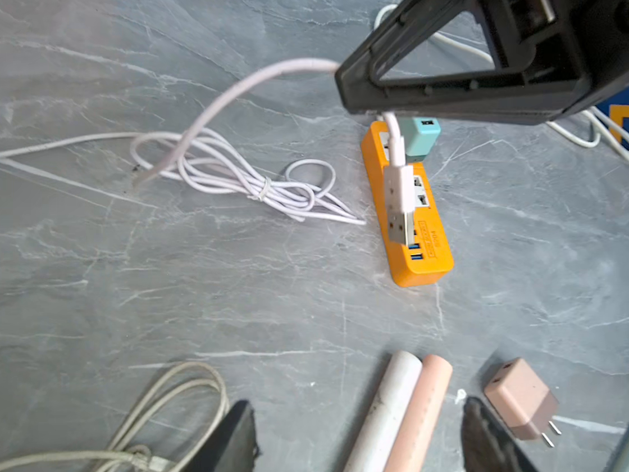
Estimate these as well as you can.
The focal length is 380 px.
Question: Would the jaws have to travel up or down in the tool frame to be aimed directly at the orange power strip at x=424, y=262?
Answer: Down.

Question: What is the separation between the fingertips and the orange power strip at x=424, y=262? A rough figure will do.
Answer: Roughly 24 centimeters.

